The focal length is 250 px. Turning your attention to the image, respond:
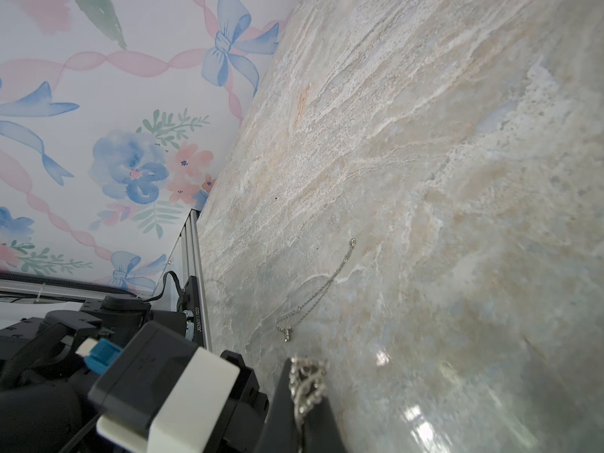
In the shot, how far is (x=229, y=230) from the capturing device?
16.01 inches

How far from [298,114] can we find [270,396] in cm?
29.9

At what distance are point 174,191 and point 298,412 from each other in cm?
62.1

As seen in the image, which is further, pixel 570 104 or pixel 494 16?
pixel 494 16

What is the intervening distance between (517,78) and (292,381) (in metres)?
0.183

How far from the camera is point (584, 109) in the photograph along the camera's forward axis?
0.115 meters

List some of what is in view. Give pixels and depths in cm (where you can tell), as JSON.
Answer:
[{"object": "necklace", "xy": [305, 386]}, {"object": "small pendant", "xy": [287, 333], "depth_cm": 22.7}]

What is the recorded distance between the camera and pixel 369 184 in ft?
0.669

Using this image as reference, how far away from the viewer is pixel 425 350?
139mm

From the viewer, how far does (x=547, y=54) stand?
0.131 metres

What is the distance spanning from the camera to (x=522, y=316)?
11.2cm

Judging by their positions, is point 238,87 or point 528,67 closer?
point 528,67

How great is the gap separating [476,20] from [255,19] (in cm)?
45.6

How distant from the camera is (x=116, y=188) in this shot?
1.792ft

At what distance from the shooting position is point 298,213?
0.270 m

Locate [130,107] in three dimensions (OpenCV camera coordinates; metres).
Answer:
(-0.324, -0.209, 0.481)

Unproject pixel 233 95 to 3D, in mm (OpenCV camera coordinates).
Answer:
(-147, -261, 543)

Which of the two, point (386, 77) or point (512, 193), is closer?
point (512, 193)
